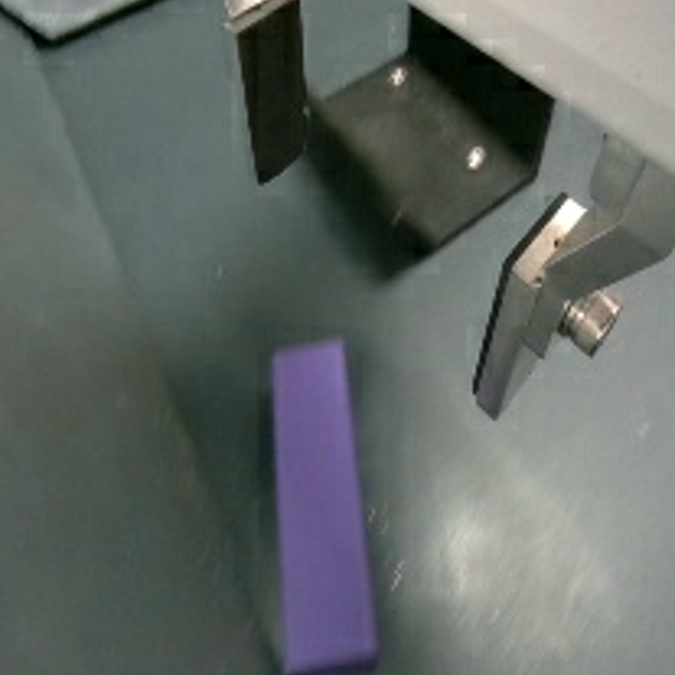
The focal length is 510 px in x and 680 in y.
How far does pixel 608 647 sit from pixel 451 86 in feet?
0.834

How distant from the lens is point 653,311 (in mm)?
250

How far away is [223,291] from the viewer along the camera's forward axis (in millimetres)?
276

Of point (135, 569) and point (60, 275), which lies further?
point (60, 275)

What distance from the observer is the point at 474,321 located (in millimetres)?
256

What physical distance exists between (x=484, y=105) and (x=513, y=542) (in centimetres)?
19.7

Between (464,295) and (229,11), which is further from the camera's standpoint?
(464,295)

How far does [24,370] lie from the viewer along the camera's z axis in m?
0.196

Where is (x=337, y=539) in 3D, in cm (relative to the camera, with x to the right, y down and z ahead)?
(0.0, 5.7, 19.0)

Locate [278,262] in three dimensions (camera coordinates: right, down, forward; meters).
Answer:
(-0.032, -0.031, 0.282)

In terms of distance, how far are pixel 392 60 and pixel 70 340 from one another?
24.6 centimetres

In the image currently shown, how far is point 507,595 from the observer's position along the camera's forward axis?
0.640ft

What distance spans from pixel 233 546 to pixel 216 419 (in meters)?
0.048

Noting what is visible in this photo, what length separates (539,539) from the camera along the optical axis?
204 mm

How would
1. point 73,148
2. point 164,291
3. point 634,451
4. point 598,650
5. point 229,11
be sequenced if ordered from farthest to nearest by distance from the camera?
point 73,148
point 164,291
point 634,451
point 598,650
point 229,11

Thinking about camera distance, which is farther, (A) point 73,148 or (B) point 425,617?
(A) point 73,148

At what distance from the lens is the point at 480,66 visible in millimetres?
297

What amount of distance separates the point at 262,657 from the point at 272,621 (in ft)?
0.066

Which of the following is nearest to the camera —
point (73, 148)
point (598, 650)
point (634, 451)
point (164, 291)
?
point (598, 650)

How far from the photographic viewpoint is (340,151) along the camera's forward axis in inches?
12.47

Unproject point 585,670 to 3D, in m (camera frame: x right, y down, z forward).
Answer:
(0.091, 0.092, 0.181)

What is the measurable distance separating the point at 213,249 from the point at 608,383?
0.212 m

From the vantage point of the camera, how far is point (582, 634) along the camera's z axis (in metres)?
0.187
